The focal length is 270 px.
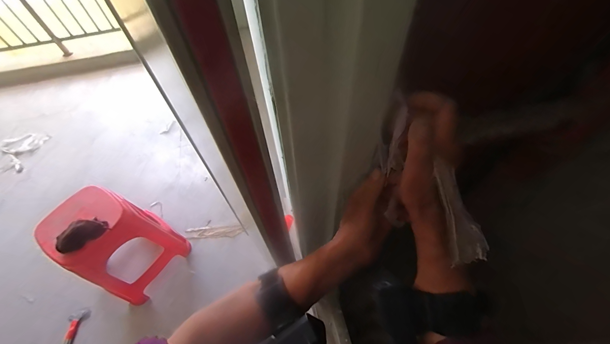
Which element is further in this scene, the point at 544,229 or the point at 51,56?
the point at 51,56

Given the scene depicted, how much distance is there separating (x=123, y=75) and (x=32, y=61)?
0.645 m

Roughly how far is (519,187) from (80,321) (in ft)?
6.292

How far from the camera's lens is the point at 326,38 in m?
0.214

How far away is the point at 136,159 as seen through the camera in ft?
5.491

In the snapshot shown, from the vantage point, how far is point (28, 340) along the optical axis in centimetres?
115.9

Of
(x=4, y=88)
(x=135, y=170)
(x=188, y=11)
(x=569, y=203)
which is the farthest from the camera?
(x=4, y=88)

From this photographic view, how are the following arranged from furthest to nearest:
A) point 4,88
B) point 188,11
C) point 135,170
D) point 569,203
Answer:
point 4,88 → point 135,170 → point 569,203 → point 188,11

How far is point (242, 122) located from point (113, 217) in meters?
1.004

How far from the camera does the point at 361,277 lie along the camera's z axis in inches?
40.87

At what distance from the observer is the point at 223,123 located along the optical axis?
240 millimetres

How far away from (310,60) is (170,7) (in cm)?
11.0

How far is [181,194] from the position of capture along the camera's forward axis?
1.530 m

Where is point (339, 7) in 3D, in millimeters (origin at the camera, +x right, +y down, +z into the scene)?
(26, -121, 197)

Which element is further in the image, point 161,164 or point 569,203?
point 161,164

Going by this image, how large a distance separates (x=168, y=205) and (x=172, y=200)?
0.115 ft

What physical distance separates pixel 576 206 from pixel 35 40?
3018 mm

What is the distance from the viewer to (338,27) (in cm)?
20.8

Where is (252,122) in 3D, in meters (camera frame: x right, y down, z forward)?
(-0.051, -0.048, 0.261)

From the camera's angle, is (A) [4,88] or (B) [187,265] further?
(A) [4,88]

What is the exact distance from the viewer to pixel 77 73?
2022mm

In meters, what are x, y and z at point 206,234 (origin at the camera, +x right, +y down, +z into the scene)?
(-0.515, 0.325, 1.396)

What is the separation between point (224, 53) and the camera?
0.197 meters
